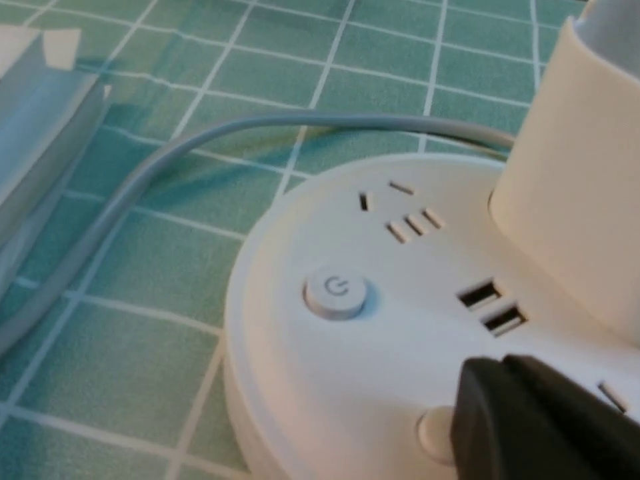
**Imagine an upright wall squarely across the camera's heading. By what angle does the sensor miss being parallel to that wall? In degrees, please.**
47

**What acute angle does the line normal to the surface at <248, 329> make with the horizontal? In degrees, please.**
69

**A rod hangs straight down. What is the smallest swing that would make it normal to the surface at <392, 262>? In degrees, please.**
1

